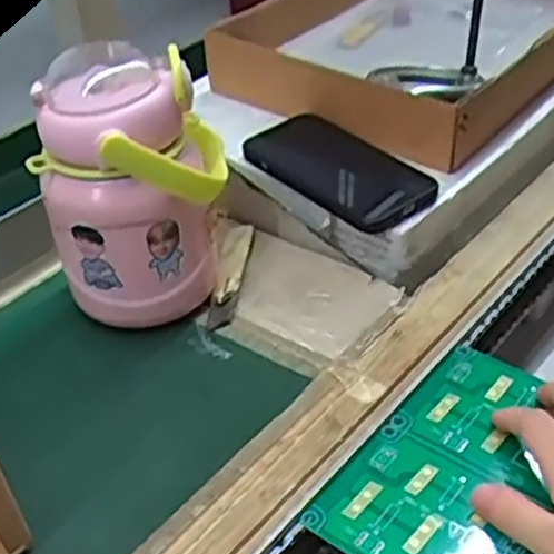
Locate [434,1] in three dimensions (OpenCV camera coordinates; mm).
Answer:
(161, -281, 835)

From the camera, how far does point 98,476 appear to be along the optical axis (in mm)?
446

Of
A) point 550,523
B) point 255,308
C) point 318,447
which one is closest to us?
point 550,523

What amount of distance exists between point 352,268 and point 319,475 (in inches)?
6.51

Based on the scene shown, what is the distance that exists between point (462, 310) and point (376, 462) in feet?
0.441

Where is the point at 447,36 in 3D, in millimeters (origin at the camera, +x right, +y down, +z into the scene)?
(162, -228, 772)

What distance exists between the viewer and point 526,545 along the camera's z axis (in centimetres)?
38.9

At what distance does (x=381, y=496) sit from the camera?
16.99 inches

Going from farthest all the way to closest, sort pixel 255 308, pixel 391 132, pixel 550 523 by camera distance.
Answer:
pixel 391 132
pixel 255 308
pixel 550 523

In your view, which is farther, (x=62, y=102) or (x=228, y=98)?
(x=228, y=98)

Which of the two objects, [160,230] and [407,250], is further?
[407,250]

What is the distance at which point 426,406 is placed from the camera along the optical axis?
47.5cm

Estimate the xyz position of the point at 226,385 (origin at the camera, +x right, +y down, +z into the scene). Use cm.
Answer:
(-3.1, 6.6, 48.9)

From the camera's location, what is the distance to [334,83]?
0.626 meters

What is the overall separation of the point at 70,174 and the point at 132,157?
0.158 ft

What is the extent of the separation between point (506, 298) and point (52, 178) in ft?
0.995

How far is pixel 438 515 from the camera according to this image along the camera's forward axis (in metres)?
0.417

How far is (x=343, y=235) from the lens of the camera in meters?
0.585

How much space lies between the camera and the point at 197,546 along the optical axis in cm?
40.4

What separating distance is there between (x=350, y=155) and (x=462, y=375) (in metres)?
0.209

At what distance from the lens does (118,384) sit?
50.8 centimetres

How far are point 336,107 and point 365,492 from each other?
31.9 cm

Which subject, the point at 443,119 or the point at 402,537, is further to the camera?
the point at 443,119
